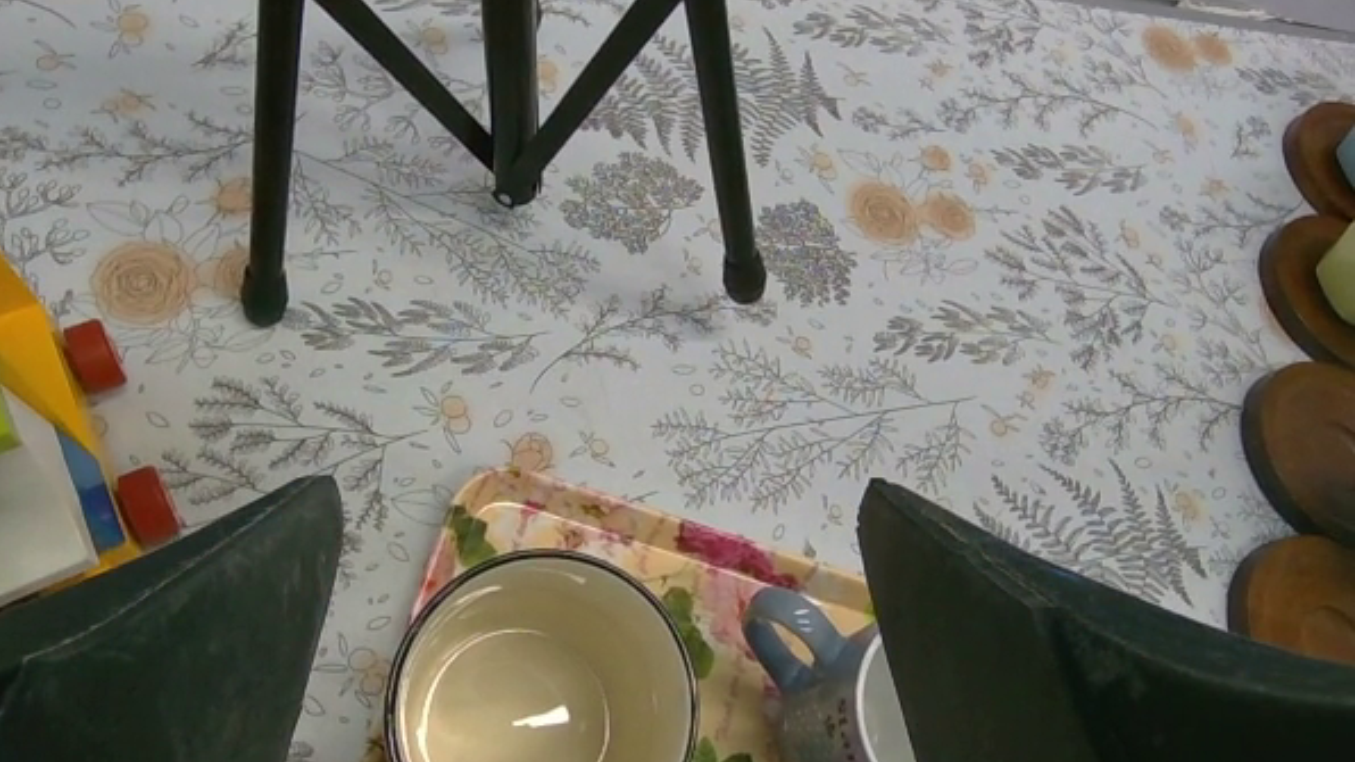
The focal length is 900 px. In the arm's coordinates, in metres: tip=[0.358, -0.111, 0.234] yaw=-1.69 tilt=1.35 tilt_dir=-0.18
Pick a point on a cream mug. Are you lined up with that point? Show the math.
Cream mug: pixel (544, 692)
Spot straight below the gripper: (462, 682)
Gap right in the image ~ 0.031 m
Gap up in the image ~ -0.002 m
Image right, in the arm's axes = (cos(yaw), sin(yaw)) = (cos(-1.69), sin(-1.69)) = (-0.119, -0.993)
Image up, in the arm's axes = (-sin(yaw), cos(yaw)) = (0.993, -0.119)
Move = gap right * image right + gap up * image up = 0.031 * (-0.119, -0.993) + (-0.002) * (0.993, -0.119) = (-0.006, -0.031) m
Target = tip + move = (0.358, -0.111) + (-0.006, -0.031) = (0.352, -0.142) m
Length of the move = sqrt((-0.006)**2 + (-0.031)**2) = 0.032 m
Lined up (within 0.02 m)? 0.032 >= 0.02, so no
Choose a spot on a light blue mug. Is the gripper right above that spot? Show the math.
Light blue mug: pixel (842, 726)
Spot straight below the gripper: (462, 682)
Gap right in the image ~ 0.111 m
Gap up in the image ~ -0.019 m
Image right, in the arm's axes = (cos(yaw), sin(yaw)) = (cos(-1.69), sin(-1.69)) = (-0.119, -0.993)
Image up, in the arm's axes = (-sin(yaw), cos(yaw)) = (0.993, -0.119)
Move = gap right * image right + gap up * image up = 0.111 * (-0.119, -0.993) + (-0.019) * (0.993, -0.119) = (-0.032, -0.108) m
Target = tip + move = (0.358, -0.111) + (-0.032, -0.108) = (0.326, -0.219) m
Length of the move = sqrt((-0.032)**2 + (-0.108)**2) = 0.113 m
Lined up (within 0.02 m)? 0.113 >= 0.02, so no
